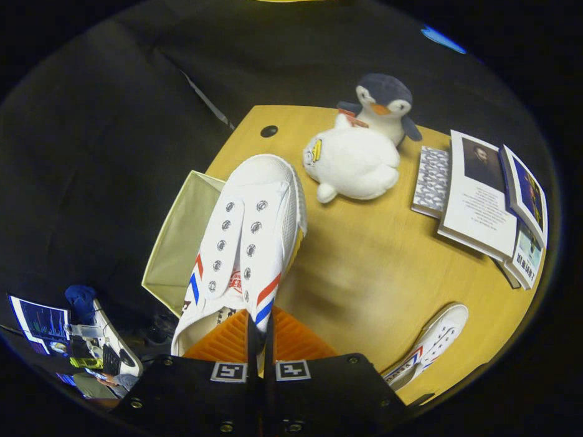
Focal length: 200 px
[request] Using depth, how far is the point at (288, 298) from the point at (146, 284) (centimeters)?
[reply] Close to 28.3cm.
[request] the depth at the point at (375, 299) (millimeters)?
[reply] 327mm or so.
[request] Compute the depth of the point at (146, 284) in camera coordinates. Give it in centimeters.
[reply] The depth is 29.6cm.
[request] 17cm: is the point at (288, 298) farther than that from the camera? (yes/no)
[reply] yes
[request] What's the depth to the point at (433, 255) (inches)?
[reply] 12.7in from the camera.
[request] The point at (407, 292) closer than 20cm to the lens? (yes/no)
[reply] no
